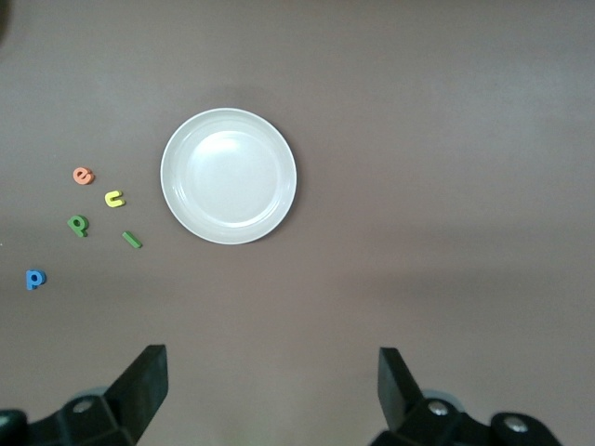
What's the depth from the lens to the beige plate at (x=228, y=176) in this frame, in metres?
0.545 metres
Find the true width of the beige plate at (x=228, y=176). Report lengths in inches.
7.9 inches
